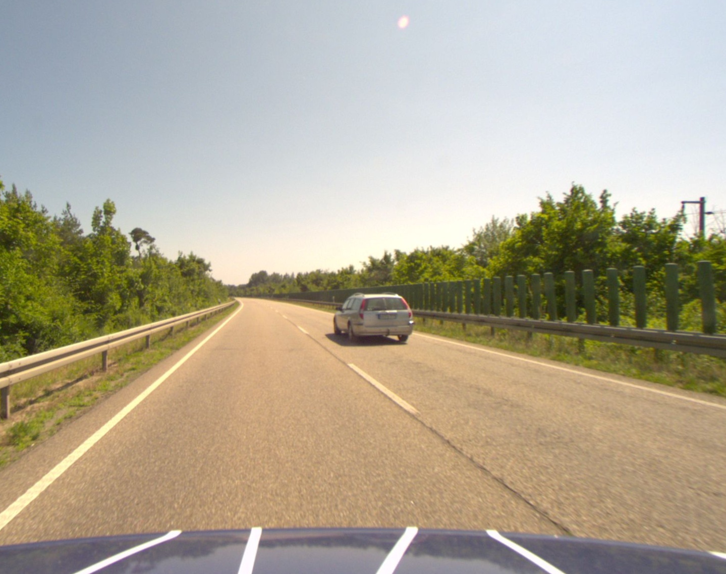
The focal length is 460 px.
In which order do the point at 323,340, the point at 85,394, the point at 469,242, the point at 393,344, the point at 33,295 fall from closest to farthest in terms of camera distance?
the point at 85,394 → the point at 393,344 → the point at 33,295 → the point at 323,340 → the point at 469,242

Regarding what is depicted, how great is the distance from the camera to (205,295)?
6013 cm

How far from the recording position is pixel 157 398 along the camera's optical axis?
7.01m

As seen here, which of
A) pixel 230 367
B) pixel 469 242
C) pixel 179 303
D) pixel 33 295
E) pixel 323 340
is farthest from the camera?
pixel 469 242

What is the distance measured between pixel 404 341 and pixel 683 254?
1343cm

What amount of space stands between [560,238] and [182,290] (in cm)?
2900

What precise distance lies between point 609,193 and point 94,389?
65.4 feet

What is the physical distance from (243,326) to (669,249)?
57.9 ft

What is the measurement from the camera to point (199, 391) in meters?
7.59

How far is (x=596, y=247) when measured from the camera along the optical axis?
1987cm

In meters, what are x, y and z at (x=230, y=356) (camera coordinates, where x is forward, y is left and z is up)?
(11.87, 3.65, -1.88)

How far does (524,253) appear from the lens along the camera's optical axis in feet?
76.2

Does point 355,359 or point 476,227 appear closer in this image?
point 355,359

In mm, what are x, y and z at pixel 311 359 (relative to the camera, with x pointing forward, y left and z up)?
(11410, 1398, -1804)

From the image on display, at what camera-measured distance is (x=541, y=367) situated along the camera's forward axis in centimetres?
1062

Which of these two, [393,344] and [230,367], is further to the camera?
[393,344]

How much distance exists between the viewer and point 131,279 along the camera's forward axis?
84.6ft

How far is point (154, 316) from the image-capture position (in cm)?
2739

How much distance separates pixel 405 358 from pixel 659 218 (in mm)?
14102

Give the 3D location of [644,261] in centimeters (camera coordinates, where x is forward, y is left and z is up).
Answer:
(1960, -974, 87)

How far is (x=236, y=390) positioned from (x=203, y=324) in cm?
1869

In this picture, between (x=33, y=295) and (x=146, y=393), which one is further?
(x=33, y=295)

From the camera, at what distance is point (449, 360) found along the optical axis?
11.5m
